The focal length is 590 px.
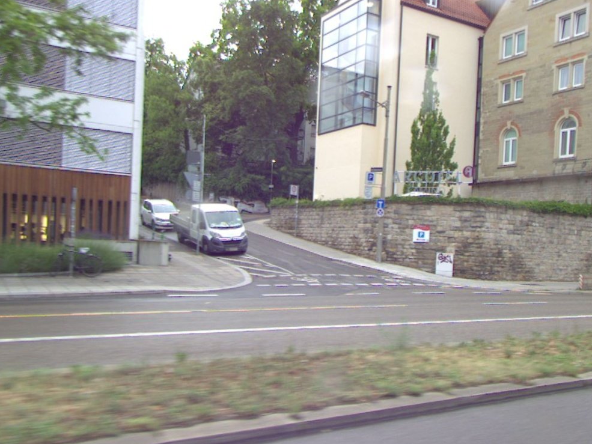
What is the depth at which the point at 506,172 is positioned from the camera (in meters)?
39.9

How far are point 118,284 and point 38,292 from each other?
231 centimetres

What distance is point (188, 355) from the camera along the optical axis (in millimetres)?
6621

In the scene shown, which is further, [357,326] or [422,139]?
[422,139]

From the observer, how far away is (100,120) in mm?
27416

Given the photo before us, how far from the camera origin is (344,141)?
40.9m

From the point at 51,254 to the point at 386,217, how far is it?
658 inches

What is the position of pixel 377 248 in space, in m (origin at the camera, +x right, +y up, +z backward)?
(4.07, -1.28, -29.86)

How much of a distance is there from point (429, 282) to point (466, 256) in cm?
652

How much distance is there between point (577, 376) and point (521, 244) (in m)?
25.2

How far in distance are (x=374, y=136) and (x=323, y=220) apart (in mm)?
8401

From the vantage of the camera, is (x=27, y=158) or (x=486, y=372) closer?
(x=486, y=372)

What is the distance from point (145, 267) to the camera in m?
21.5

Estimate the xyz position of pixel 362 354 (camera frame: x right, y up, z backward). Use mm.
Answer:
(781, -1503, -6920)

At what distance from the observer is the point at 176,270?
70.9 feet

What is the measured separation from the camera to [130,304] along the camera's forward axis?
1378 cm

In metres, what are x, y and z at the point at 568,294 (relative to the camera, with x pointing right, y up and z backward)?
(9.67, -2.51, -21.19)

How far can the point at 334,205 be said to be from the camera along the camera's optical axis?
3394 cm

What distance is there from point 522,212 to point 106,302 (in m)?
23.6

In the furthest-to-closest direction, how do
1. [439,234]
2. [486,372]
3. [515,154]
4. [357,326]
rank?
[515,154], [439,234], [357,326], [486,372]

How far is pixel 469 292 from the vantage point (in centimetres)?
2023

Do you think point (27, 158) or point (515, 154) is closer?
point (27, 158)

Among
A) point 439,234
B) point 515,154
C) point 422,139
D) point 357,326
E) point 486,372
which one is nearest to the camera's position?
point 486,372
